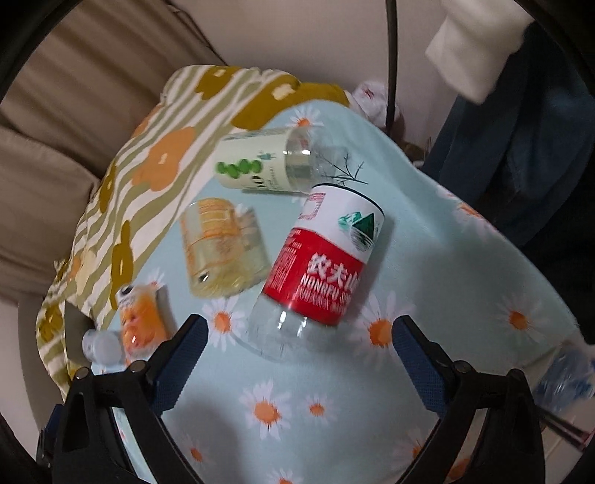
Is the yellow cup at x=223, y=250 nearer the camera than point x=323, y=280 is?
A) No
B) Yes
A)
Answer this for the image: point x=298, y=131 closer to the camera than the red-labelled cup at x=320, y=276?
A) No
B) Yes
A)
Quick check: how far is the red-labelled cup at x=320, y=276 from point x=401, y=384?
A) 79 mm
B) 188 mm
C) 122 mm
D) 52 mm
C)
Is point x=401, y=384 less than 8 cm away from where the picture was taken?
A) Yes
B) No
B)
